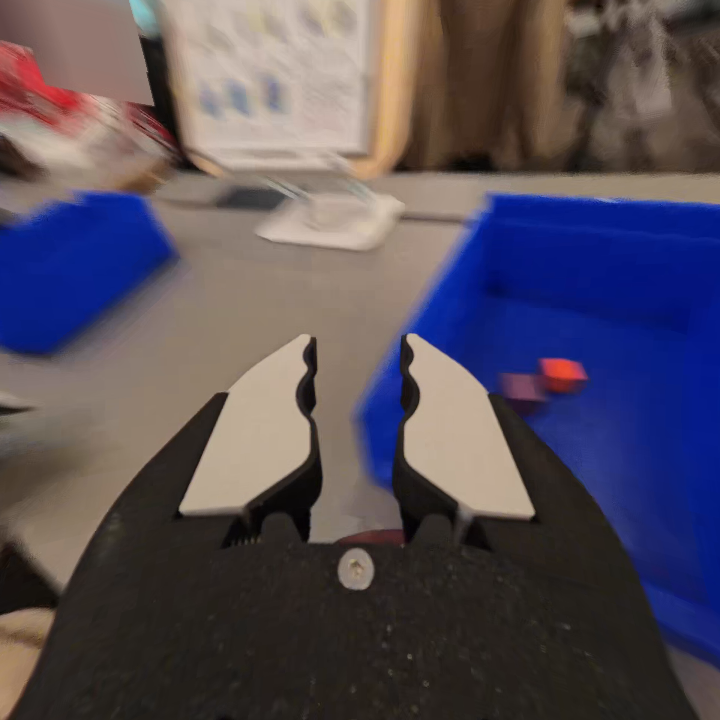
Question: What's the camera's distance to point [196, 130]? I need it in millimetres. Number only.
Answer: 444

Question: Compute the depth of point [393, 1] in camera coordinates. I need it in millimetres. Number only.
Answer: 295

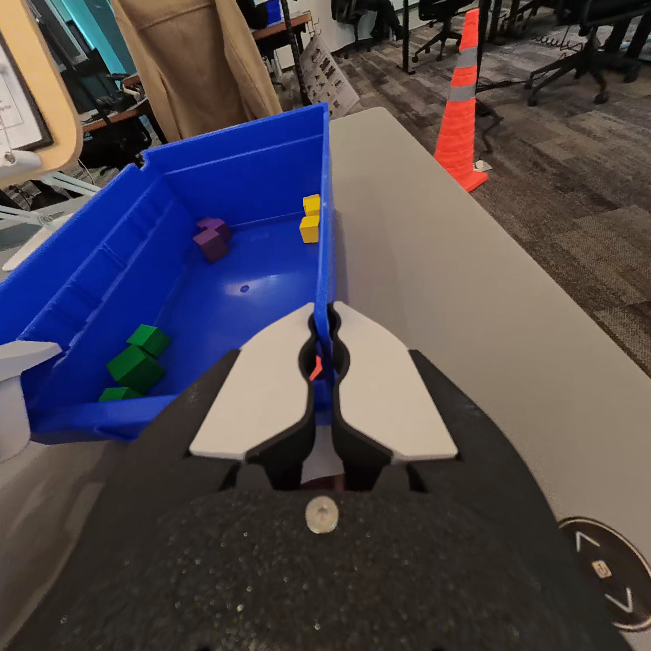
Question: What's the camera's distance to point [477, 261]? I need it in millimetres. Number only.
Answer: 233

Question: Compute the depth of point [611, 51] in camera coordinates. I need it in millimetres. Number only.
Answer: 2055

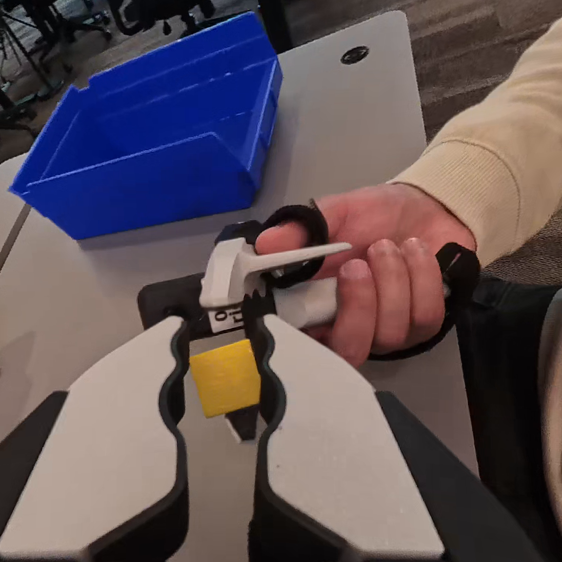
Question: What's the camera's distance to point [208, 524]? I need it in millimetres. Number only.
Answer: 273

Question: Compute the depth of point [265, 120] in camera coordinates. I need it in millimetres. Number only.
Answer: 499

